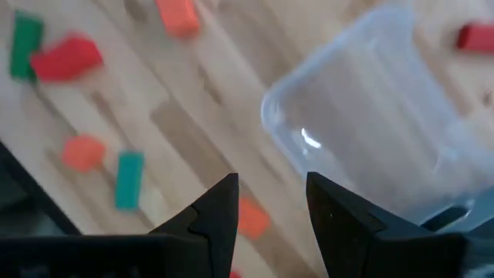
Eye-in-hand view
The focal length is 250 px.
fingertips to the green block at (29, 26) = 26.3 centimeters to the left, 7.6 centimeters up and 21.1 centimeters forward.
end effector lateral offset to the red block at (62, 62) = 21.8 centimeters to the left.
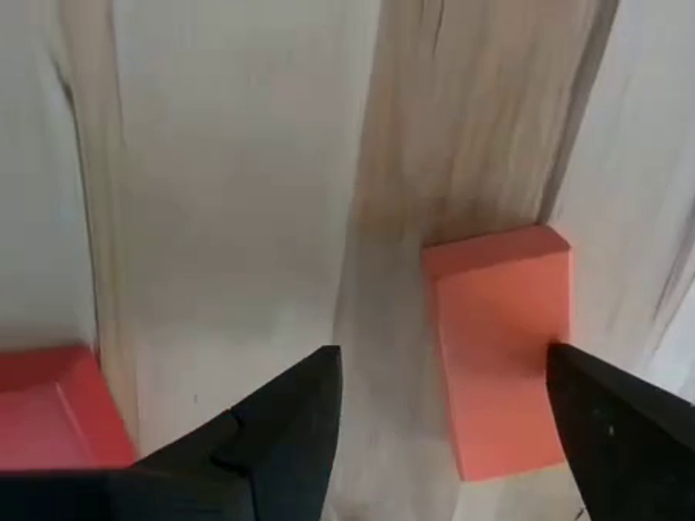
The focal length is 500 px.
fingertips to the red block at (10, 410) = 9.3 centimeters to the left, 0.6 centimeters down and 0.9 centimeters back.
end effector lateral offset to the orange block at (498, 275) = 0.8 centimeters to the right.
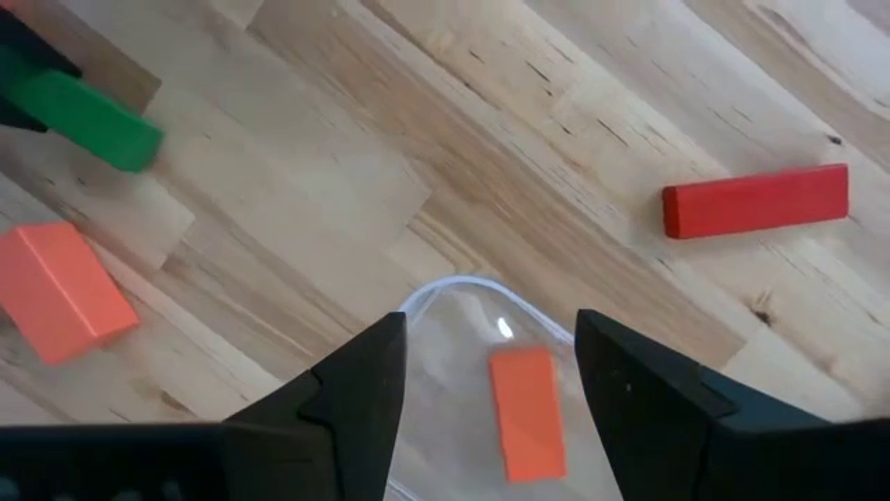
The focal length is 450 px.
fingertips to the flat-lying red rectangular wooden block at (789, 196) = 14.2 centimeters to the right, 0.7 centimeters up and 10.4 centimeters forward.
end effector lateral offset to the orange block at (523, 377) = 2.3 centimeters to the right.
